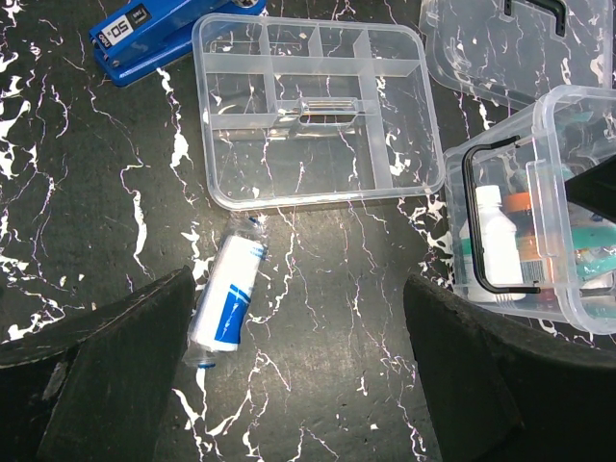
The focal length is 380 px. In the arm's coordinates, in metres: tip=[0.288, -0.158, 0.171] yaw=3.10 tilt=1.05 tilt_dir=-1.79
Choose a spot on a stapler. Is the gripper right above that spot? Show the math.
Stapler: at (146, 34)
Where the gripper would land: (247, 286)
Offset right in the picture ≈ -0.077 m
Offset up in the picture ≈ 0.176 m
Picture right, in the arm's axes = (cos(yaw), sin(yaw)) = (cos(3.10), sin(3.10)) = (-0.999, 0.042)
Picture up, in the arm's axes = (-sin(yaw), cos(yaw)) = (-0.042, -0.999)
Move = offset right × picture right + offset up × picture up = -0.077 × (-0.999, 0.042) + 0.176 × (-0.042, -0.999) = (0.070, -0.179) m
Target = tip + move = (0.288, -0.158) + (0.070, -0.179) = (0.358, -0.337) m
Distance to move = √(0.070² + (-0.179)²) = 0.192 m
Lined up (within 0.02 m)? 0.192 ≥ 0.02, so no
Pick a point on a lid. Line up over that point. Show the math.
Lid: at (320, 115)
Where the gripper would land: (247, 286)
Offset right in the picture ≈ 0.063 m
Offset up in the picture ≈ 0.148 m
Picture right, in the arm's axes = (cos(yaw), sin(yaw)) = (cos(3.10), sin(3.10)) = (-0.999, 0.042)
Picture up, in the arm's axes = (-sin(yaw), cos(yaw)) = (-0.042, -0.999)
Move = offset right × picture right + offset up × picture up = 0.063 × (-0.999, 0.042) + 0.148 × (-0.042, -0.999) = (-0.069, -0.145) m
Target = tip + move = (0.288, -0.158) + (-0.069, -0.145) = (0.219, -0.303) m
Distance to move = √((-0.069)² + (-0.145)²) = 0.161 m
Lined up before the move (within 0.02 m)? 0.161 ≥ 0.02, so no
